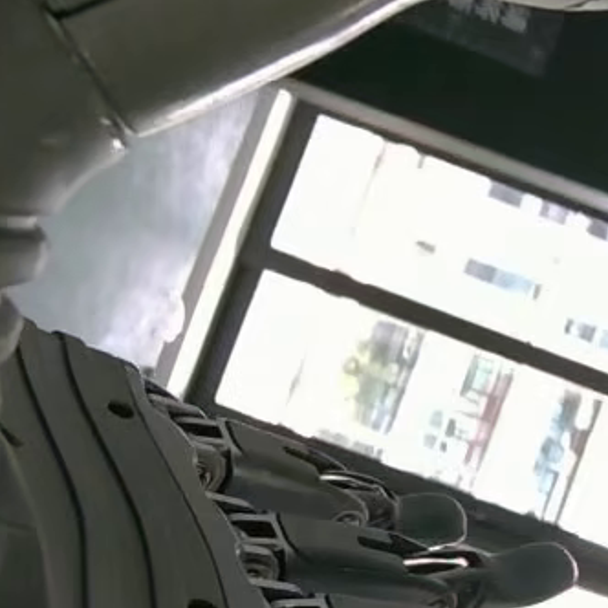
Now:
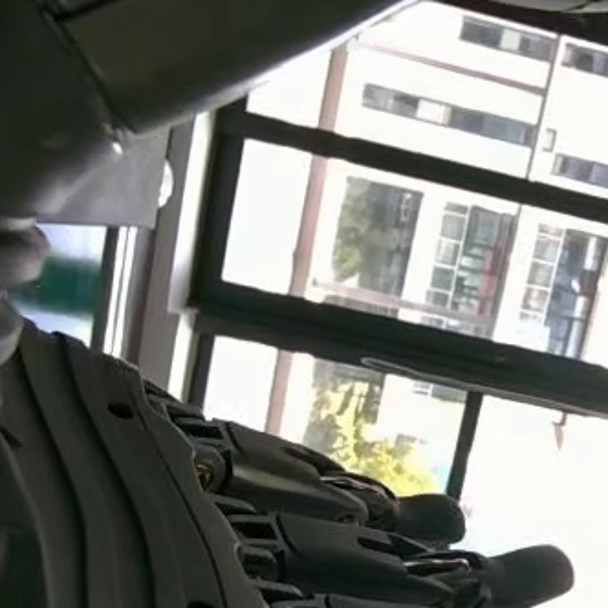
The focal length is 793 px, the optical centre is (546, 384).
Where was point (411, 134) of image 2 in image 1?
[423, 284]
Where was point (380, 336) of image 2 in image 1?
[363, 470]
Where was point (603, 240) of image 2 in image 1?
[596, 402]
